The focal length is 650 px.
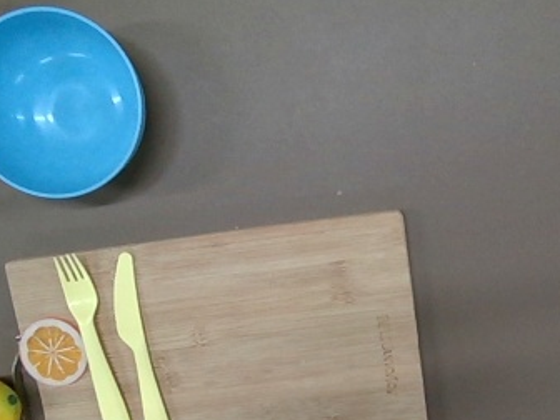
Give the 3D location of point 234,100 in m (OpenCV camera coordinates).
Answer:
(-0.035, -0.086, 0.542)

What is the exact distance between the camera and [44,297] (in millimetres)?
559

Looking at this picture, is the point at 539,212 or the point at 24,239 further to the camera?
the point at 24,239

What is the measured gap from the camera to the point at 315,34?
53.0 cm

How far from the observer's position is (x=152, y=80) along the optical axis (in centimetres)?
55.0

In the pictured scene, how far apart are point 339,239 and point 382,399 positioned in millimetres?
140

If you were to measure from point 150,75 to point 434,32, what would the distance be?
0.228 m

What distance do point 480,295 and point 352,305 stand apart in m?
0.108

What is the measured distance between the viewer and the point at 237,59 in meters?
0.540

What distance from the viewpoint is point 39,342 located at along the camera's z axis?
0.558 meters

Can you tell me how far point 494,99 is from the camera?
1.684 ft

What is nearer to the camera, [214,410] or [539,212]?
[539,212]

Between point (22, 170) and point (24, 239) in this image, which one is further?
point (24, 239)

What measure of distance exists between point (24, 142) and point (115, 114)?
7.4 centimetres

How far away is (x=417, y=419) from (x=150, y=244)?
0.266m

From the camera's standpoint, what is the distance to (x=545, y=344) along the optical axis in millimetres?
516

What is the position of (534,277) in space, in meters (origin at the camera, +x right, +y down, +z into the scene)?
(0.212, 0.055, 0.515)

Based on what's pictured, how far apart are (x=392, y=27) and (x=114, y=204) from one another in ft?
0.878

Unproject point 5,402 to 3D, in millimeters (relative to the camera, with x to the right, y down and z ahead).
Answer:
(-225, 160, 548)

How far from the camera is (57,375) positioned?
0.557 metres

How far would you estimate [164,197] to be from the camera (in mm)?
554
